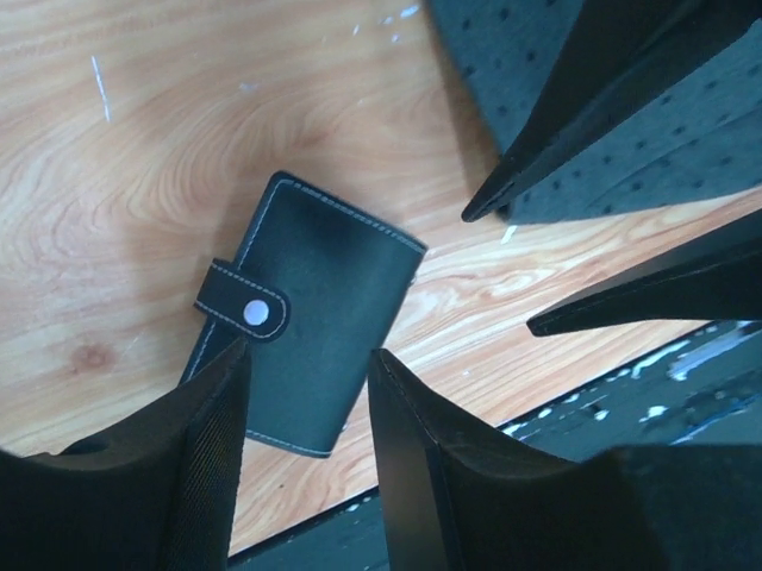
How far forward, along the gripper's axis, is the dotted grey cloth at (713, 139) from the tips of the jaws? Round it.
About 15 centimeters along the axis.

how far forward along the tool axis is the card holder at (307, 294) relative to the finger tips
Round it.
About 5 centimeters, forward only.

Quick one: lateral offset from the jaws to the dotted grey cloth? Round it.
Close to 21 centimeters right.

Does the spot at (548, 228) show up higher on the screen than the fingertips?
Yes.

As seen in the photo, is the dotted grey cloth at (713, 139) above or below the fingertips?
The dotted grey cloth at (713, 139) appears above the fingertips in the photo.

